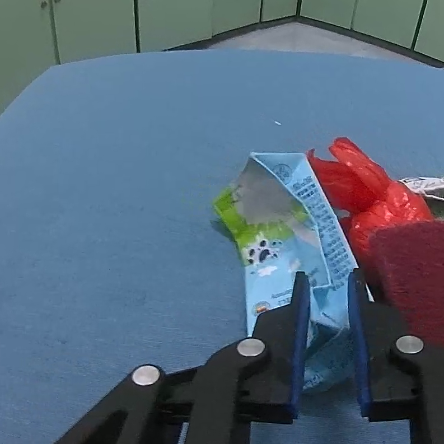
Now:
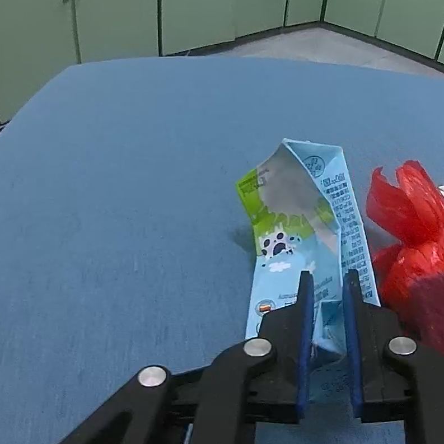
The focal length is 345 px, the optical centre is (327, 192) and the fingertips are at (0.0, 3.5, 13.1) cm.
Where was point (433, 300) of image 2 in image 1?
[389, 251]
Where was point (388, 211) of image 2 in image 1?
[333, 186]
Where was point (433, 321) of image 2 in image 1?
[391, 270]
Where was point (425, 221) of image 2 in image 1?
[370, 185]
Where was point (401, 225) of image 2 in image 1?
[349, 195]
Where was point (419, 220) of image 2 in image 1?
[365, 186]
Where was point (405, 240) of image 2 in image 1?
[355, 207]
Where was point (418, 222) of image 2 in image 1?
[364, 188]
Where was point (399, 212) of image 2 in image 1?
[343, 184]
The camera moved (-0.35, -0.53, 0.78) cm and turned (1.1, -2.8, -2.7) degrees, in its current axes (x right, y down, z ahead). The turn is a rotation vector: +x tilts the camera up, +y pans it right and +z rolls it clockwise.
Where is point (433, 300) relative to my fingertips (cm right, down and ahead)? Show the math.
In image 1: (389, 251)
Lens distortion: too large to triangulate
Depth by eye ~ 13.2 cm
Right of the camera ~ 4.3 cm
Down from the camera ~ 4.4 cm
From the fingertips = (right, down, depth) - fingertips = (4.3, 4.4, 13.2) - (0.0, 3.5, 13.1) = (4.3, 0.9, 0.1) cm
If I closed now, would that point be between the fingertips? maybe
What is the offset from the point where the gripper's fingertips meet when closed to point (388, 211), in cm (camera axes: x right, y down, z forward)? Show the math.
In image 1: (333, 186)
Lens distortion: too large to triangulate
Depth by eye ~ 17.1 cm
Right of the camera = (x - centre x) * depth / focal length = (388 - 327) * 17.1 / 345 = 3.0 cm
Down from the camera = (y - centre y) * depth / focal length = (211 - 192) * 17.1 / 345 = 0.9 cm
From the fingertips = (right, down, depth) - fingertips = (3.0, 0.9, 17.1) - (0.0, 3.5, 13.1) = (3.0, -2.6, 4.0) cm
If I closed now, would that point be between the fingertips? no
